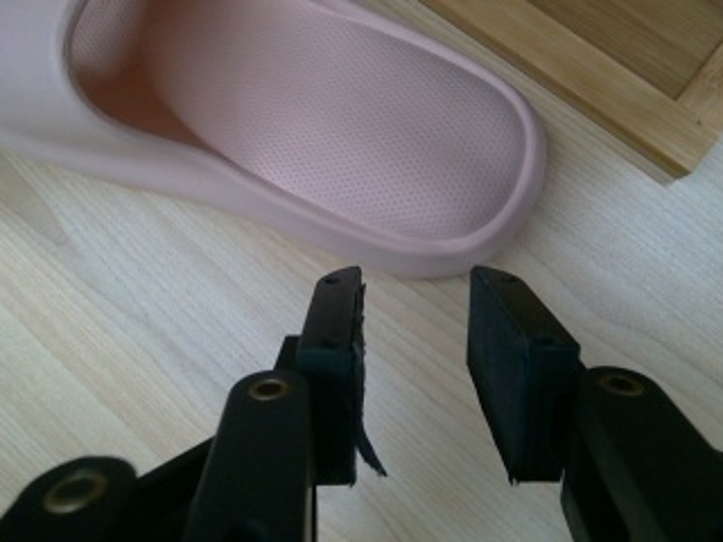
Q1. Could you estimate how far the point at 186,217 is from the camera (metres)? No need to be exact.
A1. Around 0.21 m.

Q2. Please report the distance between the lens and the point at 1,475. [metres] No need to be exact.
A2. Around 0.21 m.

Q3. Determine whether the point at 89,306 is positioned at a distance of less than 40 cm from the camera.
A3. Yep.

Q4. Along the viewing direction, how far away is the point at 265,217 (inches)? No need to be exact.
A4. Around 8 in.

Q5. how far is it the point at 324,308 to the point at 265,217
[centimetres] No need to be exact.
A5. Around 11 cm.

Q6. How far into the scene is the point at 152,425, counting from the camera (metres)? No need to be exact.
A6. Around 0.21 m.

